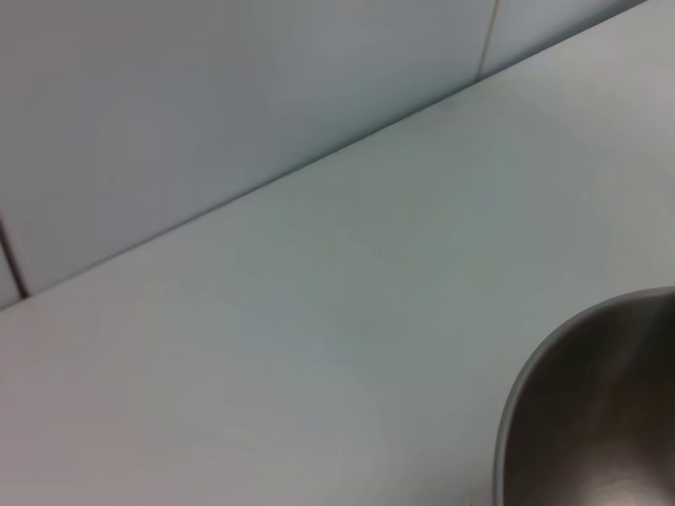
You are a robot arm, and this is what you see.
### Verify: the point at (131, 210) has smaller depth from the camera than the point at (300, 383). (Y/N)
N.

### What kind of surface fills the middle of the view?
A plain, pale, smooth surface

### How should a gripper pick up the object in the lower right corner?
Pinch it gently by its thin rim and keep it level.

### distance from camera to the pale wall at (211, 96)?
Approximately 36.5 centimeters.

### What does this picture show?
A dark, rounded, hollow-looking object with a thin rim sits at the lower right of a plain pale surface, beside a pale panelled wall with narrow seams.

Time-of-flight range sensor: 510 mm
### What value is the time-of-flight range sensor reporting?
The time-of-flight range sensor reports 510 mm.

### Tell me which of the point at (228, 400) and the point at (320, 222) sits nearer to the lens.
The point at (228, 400).

